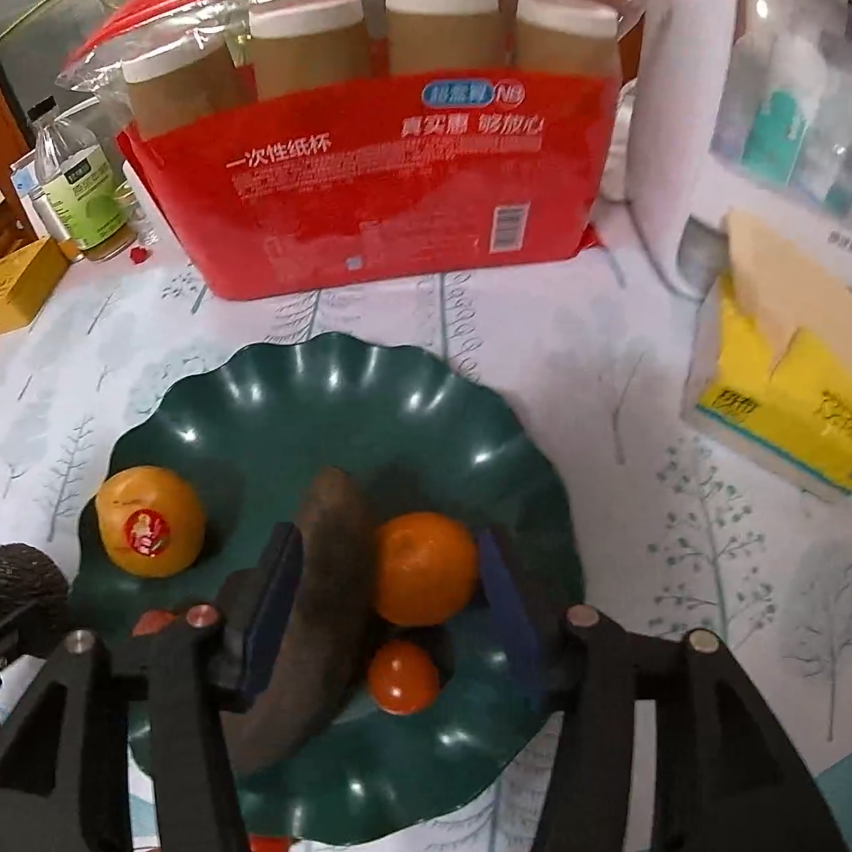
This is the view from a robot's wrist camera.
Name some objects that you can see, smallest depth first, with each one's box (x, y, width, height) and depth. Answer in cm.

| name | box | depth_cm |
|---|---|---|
| brown root vegetable | [223, 468, 153, 307] | 12.9 |
| orange fruit | [367, 640, 73, 75] | 13.7 |
| orange fruit | [375, 512, 103, 115] | 14.7 |
| cherry tomato | [131, 610, 46, 26] | 15.2 |
| orange fruit | [95, 466, 111, 112] | 15.7 |
| dark green scalloped plate | [71, 333, 512, 512] | 22.1 |
| clear plastic bottle | [28, 97, 108, 164] | 28.0 |

